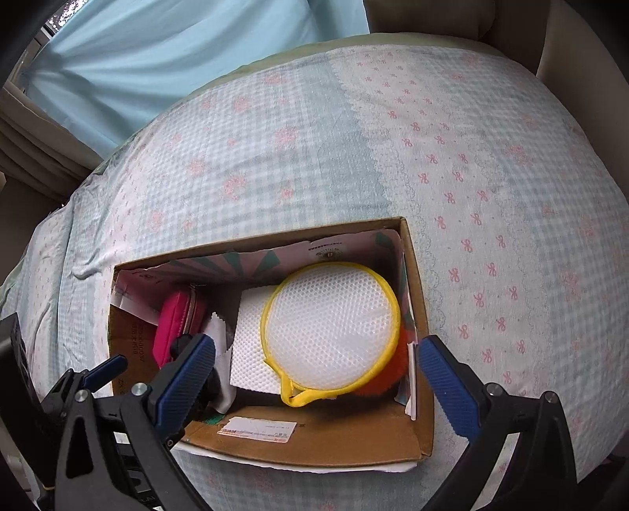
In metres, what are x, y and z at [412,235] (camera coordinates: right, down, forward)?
(0.108, -0.037, 0.250)

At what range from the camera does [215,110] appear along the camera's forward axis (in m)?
0.406

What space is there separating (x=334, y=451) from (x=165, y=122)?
73.4 cm

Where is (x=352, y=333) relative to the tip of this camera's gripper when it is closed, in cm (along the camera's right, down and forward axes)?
(2.6, 0.9, 3.5)

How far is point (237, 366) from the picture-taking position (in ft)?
0.677

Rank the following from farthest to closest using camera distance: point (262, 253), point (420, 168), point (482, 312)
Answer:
1. point (420, 168)
2. point (482, 312)
3. point (262, 253)

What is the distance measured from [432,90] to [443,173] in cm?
19.0

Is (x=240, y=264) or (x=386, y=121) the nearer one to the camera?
(x=240, y=264)

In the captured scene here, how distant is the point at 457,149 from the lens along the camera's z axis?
0.258 meters

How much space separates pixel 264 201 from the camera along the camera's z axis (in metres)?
0.307

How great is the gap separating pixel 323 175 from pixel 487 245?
0.720ft

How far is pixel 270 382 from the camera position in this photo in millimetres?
187

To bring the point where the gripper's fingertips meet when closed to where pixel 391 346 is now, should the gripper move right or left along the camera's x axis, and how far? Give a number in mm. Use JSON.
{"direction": "right", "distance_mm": 50}

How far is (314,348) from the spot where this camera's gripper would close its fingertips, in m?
0.045

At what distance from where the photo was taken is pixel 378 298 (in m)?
0.169

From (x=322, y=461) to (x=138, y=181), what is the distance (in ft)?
1.998

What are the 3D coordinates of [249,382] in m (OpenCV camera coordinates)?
(-0.058, 0.101, 0.194)

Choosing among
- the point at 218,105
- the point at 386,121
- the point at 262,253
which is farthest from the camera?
the point at 218,105

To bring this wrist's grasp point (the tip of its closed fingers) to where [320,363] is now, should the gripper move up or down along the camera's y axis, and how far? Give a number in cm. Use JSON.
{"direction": "down", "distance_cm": 3.0}

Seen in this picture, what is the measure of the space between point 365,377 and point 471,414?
0.092 metres

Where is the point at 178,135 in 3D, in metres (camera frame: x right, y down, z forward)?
(-0.308, -0.303, 0.422)

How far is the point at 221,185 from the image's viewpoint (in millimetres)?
336

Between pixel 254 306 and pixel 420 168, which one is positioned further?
pixel 420 168

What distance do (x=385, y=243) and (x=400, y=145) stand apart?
18.6 cm

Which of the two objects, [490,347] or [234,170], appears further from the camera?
[234,170]

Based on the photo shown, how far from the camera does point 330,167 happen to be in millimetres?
296

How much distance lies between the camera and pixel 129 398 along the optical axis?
60 millimetres
